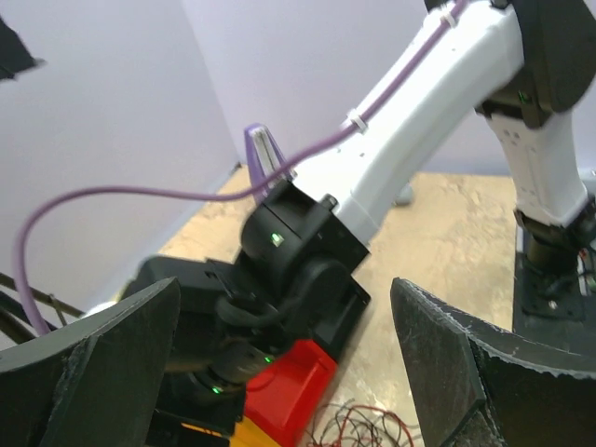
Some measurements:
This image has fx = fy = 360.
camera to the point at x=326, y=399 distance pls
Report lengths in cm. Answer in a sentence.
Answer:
Along the camera's viewing axis, the point at x=326, y=399 is 47.6cm out.
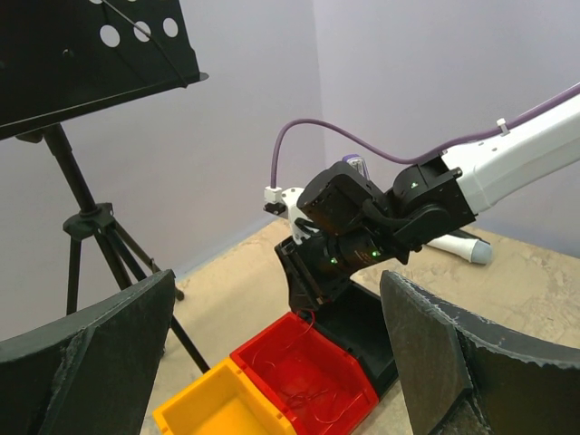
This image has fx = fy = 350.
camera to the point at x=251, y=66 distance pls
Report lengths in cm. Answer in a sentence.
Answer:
Along the camera's viewing axis, the point at x=251, y=66 is 82.1cm out.
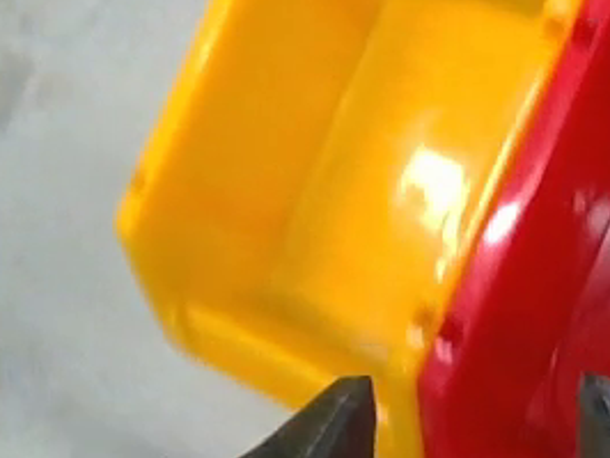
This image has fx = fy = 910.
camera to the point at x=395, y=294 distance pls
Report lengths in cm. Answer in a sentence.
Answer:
Along the camera's viewing axis, the point at x=395, y=294 is 33.8cm out.
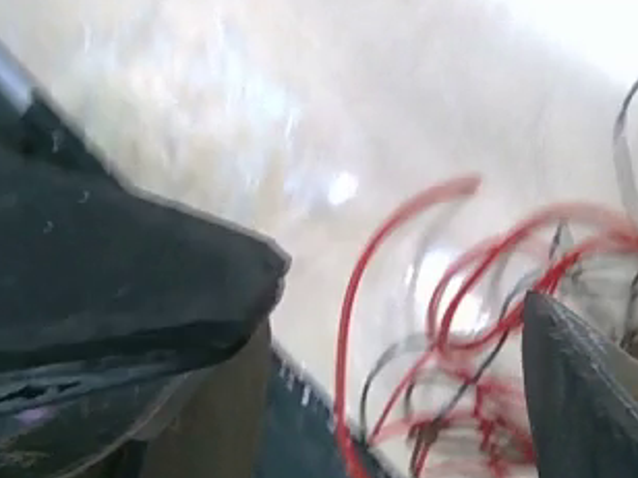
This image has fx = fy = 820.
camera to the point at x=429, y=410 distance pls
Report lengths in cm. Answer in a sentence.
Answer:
Along the camera's viewing axis, the point at x=429, y=410 is 30.4cm out.
